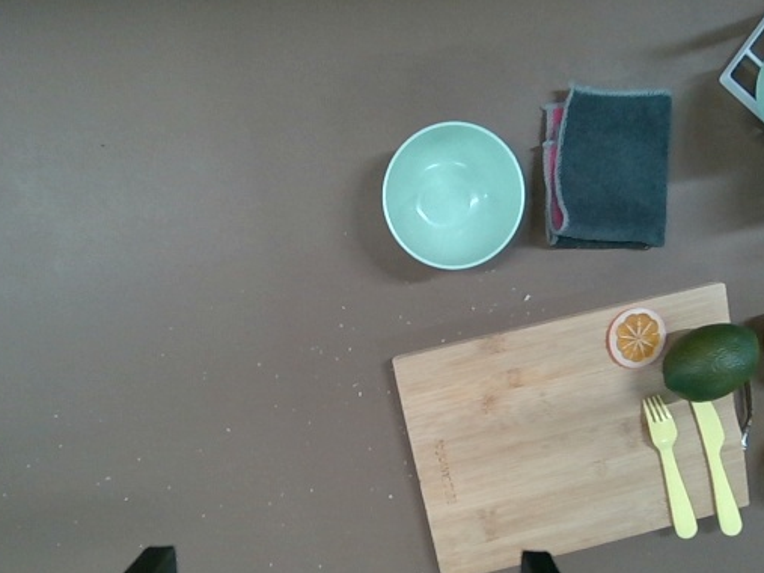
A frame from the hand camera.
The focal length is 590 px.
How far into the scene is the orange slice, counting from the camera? The orange slice sits about 21.8 in away.
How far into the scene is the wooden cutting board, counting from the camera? The wooden cutting board sits about 22.5 in away.
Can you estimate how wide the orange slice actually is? About 2.2 in across.
